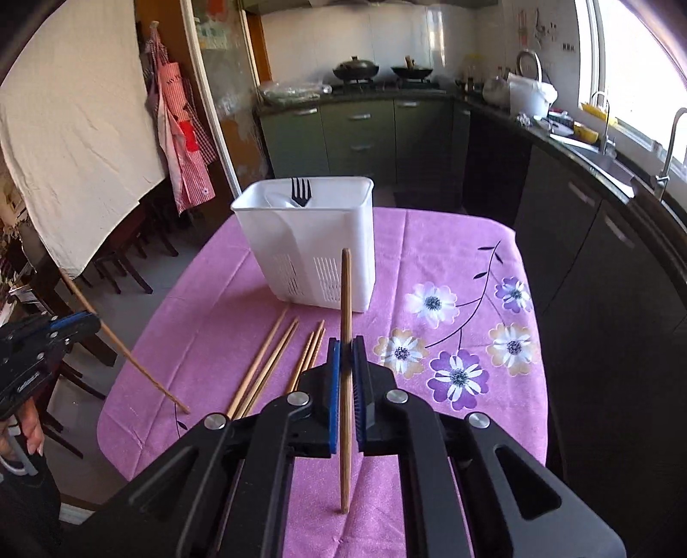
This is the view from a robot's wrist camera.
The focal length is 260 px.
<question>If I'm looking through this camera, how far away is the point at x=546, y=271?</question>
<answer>Maybe 30.3 inches.</answer>
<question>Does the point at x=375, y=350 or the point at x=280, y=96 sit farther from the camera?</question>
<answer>The farther one is the point at x=280, y=96.</answer>
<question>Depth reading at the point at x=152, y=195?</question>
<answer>Somewhere near 59.2 inches.</answer>
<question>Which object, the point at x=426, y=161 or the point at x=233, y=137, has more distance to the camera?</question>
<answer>The point at x=426, y=161 is further.</answer>
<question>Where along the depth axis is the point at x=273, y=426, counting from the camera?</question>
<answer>The point at x=273, y=426 sits about 2.7 inches away.</answer>
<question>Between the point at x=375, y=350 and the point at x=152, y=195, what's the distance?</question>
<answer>My estimate is 79.0 inches.</answer>
